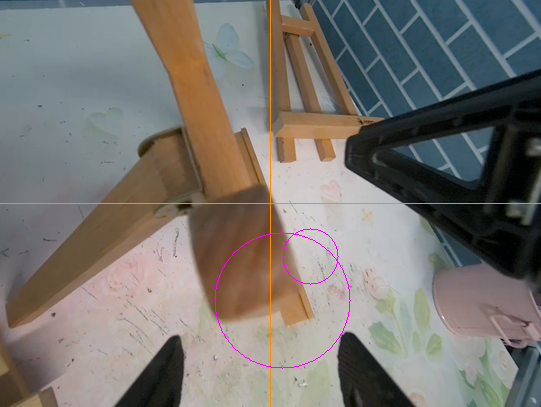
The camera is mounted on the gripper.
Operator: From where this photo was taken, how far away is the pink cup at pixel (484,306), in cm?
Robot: 35.0 centimetres
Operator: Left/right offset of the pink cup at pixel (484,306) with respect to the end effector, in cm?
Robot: right 29.7 centimetres
